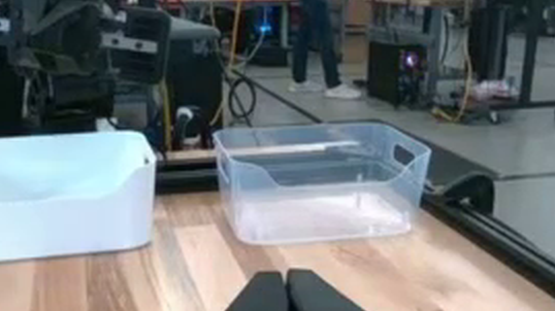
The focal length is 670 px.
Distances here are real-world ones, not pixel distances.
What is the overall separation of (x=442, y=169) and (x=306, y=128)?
6.75 inches

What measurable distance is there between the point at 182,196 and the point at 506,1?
14.776ft

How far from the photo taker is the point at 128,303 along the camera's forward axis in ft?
1.684

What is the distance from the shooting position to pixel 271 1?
200.28 inches

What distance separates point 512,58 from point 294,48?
1.677m

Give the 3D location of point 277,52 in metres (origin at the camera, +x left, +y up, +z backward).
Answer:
(0.017, 0.823, -5.455)

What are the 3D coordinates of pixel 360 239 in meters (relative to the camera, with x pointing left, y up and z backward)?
(-0.077, -0.082, -0.648)

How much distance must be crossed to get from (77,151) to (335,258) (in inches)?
11.52

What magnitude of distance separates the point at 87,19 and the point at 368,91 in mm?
4981

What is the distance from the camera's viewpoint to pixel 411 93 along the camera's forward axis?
5200 millimetres

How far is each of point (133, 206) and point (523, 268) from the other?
1.132ft

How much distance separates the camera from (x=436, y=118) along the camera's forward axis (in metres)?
4.974

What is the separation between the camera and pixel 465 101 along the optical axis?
16.174 feet

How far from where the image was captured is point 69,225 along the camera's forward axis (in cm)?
57.8

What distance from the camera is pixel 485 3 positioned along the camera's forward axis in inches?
189.73

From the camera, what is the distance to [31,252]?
22.71 inches

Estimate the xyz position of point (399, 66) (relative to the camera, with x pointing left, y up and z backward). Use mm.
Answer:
(-908, 666, -5220)

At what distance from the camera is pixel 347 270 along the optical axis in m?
0.581
